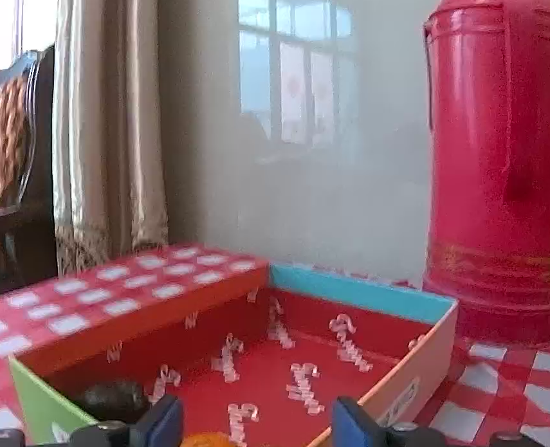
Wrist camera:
Estimate the camera's range to the point at [318, 143].

25.9 in

Estimate the camera's range to the dark fruit @ [113, 400].

9.6 in

Estimate the camera's range to the point at [33, 301].

19.3 in

